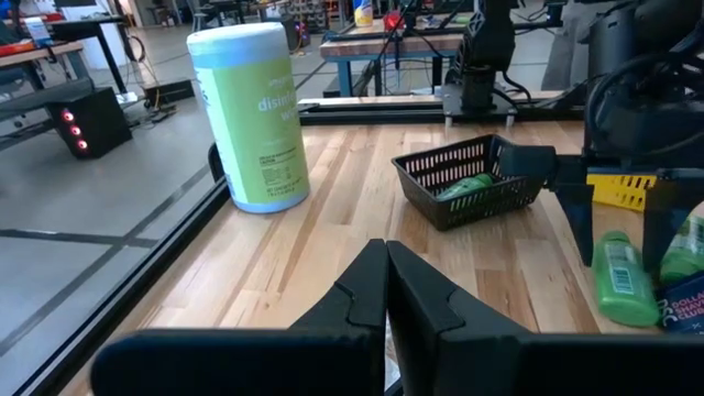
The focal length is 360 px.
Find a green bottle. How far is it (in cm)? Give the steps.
Pixel: (627, 303)
Edge pixels: (596, 287), (646, 274)
Span in the image = sqrt((646 - 596)^2 + (287 - 274)^2) = 52 px
Actual span ≈ 4.2 cm
Distance from the camera = focal length * actual span / span in the image = 360 * 4.2 / 52 = 29.1 cm
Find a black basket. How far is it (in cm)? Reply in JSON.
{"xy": [433, 168], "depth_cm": 45.8}
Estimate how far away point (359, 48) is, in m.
1.58
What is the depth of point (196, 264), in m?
0.39
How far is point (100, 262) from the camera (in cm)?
185.5
